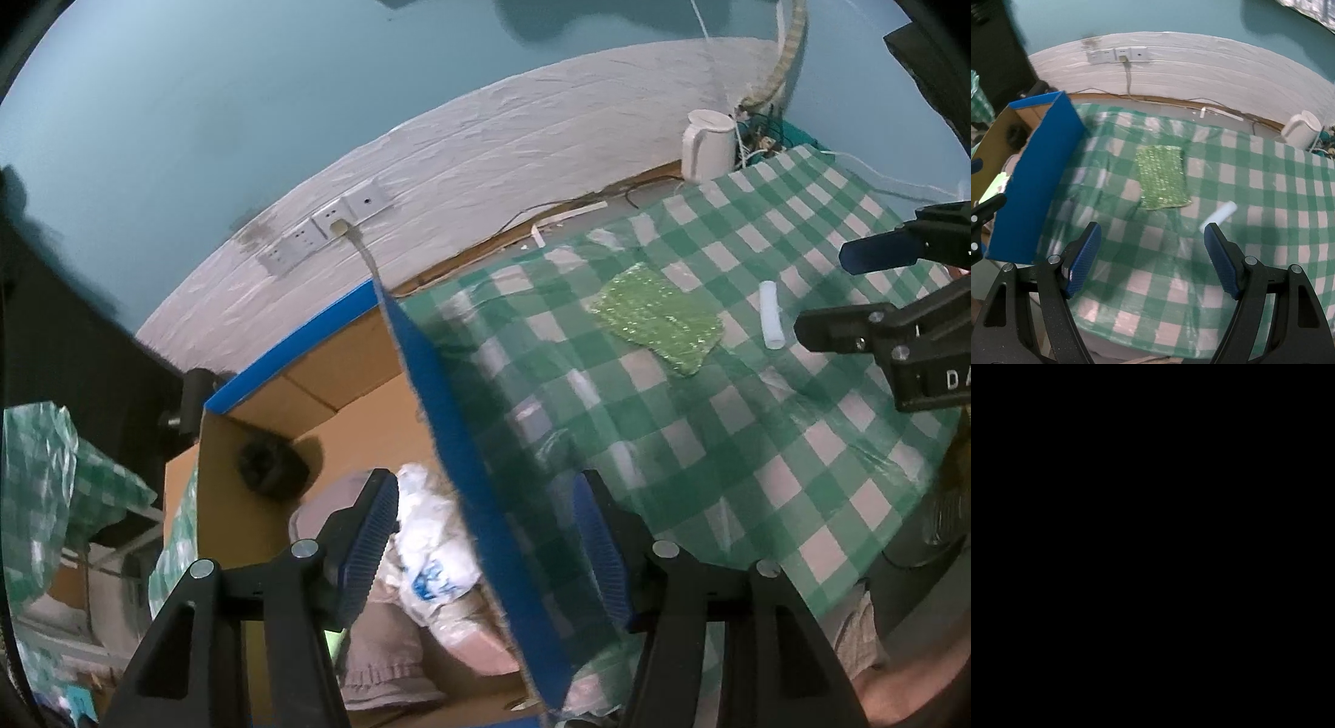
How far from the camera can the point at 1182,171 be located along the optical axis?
11.17 inches

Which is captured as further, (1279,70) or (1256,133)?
(1256,133)

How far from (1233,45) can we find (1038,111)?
2.361ft

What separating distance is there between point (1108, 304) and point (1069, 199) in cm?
18.1

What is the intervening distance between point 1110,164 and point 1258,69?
0.729 m

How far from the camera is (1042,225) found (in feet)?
0.849

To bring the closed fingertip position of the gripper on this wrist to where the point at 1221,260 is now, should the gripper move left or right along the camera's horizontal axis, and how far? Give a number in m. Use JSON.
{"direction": "right", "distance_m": 0.036}

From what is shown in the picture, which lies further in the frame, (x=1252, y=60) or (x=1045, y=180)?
(x=1252, y=60)

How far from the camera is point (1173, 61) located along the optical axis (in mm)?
639

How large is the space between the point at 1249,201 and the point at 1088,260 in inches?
10.62

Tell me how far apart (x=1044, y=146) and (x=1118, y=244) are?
19.6 cm

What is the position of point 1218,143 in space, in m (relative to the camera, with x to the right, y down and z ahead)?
(0.121, -0.071, 0.299)

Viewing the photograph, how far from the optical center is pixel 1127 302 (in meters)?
0.202

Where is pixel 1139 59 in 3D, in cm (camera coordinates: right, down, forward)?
(-6.3, -58.2, 67.1)

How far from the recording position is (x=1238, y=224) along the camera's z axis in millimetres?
252

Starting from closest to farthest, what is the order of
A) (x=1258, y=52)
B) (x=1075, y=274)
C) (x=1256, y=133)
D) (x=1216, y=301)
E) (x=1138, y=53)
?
(x=1075, y=274), (x=1216, y=301), (x=1258, y=52), (x=1138, y=53), (x=1256, y=133)

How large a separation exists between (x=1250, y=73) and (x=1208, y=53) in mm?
206

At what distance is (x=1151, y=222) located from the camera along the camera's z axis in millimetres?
259

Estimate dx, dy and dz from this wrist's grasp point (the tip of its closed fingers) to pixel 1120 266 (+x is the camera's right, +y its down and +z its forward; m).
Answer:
(-0.047, 0.088, 0.100)

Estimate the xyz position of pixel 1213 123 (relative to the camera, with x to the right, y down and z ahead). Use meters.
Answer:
(0.302, -0.291, 0.798)

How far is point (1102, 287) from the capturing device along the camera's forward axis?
8.37 inches

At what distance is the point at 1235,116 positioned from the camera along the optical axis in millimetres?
793

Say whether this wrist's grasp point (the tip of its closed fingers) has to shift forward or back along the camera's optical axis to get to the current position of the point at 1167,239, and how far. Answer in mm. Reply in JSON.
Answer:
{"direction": "forward", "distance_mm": 119}

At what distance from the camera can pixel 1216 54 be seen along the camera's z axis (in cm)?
54.4

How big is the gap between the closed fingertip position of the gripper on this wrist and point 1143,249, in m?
0.130

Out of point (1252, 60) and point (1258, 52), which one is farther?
point (1252, 60)

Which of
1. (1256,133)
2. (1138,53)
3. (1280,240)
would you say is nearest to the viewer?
(1280,240)
